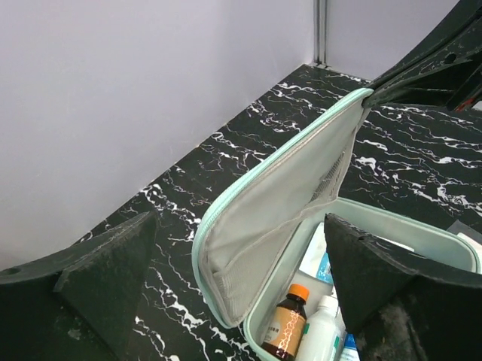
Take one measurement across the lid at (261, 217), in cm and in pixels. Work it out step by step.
True span: about 23.2 cm
Edges: (203, 294), (359, 89)
Span in pixels = sqrt((359 - 203)^2 + (294 - 89)^2) = 258 px
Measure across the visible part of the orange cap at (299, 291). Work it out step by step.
True span: about 2.7 cm
Edges: (290, 287), (308, 295)
Span in pixels = sqrt((308 - 290)^2 + (295 - 287)^2) = 20 px
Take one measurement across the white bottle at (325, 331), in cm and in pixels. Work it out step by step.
True span: about 4.4 cm
Edges: (305, 326), (340, 336)
Span in pixels = sqrt((340 - 305)^2 + (336 - 326)^2) = 36 px
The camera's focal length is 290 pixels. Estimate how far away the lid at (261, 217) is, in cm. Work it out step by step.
Depth = focal length * true span / span in pixels = 290 * 23.2 / 258 = 26.1 cm
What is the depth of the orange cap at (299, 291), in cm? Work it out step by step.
Depth = focal length * true span / span in pixels = 290 * 2.7 / 20 = 39.1 cm
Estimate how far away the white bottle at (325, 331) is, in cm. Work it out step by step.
Depth = focal length * true span / span in pixels = 290 * 4.4 / 36 = 35.4 cm
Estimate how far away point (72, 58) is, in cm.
45.4
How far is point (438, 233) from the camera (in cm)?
39.6
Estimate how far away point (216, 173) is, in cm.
65.7
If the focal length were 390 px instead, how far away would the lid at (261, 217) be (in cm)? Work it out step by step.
Depth = focal length * true span / span in pixels = 390 * 23.2 / 258 = 35.1 cm
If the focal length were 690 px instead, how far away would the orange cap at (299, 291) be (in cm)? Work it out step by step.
Depth = focal length * true span / span in pixels = 690 * 2.7 / 20 = 93.2 cm
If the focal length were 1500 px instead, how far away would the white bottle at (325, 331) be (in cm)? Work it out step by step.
Depth = focal length * true span / span in pixels = 1500 * 4.4 / 36 = 183.3 cm
